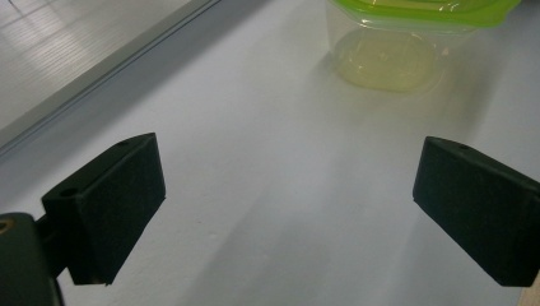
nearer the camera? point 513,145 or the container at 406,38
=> point 513,145
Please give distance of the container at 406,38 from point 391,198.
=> about 5 inches
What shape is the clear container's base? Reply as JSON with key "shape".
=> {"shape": "round"}
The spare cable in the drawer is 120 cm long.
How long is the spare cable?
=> The spare cable is 120 cm long.
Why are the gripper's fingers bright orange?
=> They aren't orange; they're dark.
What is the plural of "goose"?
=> It's "geese".
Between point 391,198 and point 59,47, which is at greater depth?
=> point 59,47
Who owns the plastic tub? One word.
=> Unknown
